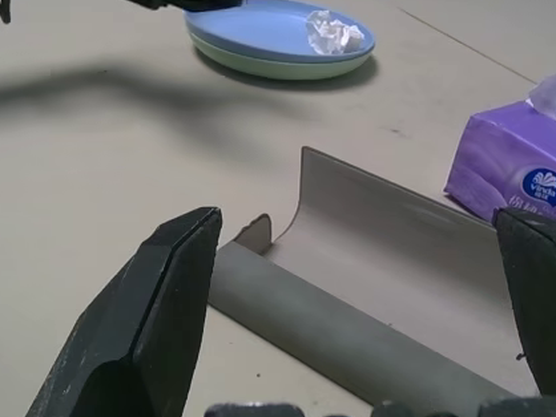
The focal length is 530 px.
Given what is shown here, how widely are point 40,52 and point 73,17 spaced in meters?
0.101

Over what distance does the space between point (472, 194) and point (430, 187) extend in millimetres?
37

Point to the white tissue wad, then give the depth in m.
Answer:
[335,31], 0.484 m

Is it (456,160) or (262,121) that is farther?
(262,121)

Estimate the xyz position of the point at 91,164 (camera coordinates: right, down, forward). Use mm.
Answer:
(-119, -29, 339)

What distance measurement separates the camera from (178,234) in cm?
10.8

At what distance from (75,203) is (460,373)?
0.222 meters

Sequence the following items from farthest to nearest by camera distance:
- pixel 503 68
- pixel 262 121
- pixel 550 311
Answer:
pixel 503 68, pixel 262 121, pixel 550 311

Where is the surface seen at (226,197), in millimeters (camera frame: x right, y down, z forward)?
(-31, -7, 326)

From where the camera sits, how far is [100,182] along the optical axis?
324 mm

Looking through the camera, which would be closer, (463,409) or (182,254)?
(182,254)

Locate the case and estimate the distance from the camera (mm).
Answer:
[349,262], 287 mm

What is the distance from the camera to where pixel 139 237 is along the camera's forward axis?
0.287 meters

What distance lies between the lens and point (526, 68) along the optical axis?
0.592 m

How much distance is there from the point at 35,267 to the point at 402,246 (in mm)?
184

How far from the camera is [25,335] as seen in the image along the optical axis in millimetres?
229

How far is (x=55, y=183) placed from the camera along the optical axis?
0.317 meters

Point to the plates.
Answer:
(276,41)

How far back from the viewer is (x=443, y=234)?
0.256 metres

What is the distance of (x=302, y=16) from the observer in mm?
593
